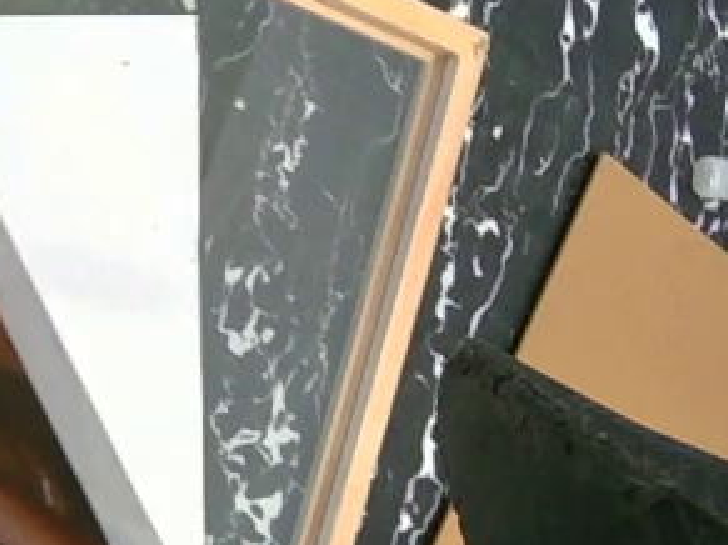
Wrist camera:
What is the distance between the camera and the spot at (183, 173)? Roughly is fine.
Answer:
The spot at (183, 173) sits about 0.45 m away.
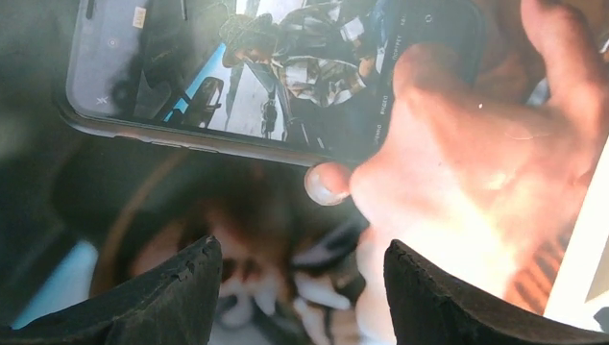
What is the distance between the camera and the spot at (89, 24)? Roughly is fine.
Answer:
The spot at (89, 24) sits about 0.12 m away.
